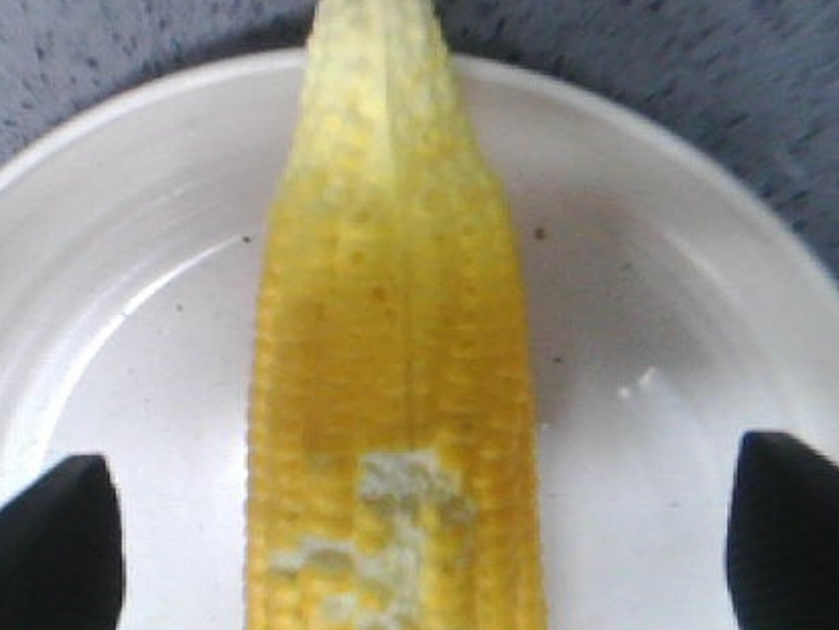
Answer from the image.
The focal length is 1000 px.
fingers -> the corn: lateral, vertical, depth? 0.2 inches to the left, 0.9 inches down, 0.8 inches forward
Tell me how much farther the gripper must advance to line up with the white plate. about 2.8 inches
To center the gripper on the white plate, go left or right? left
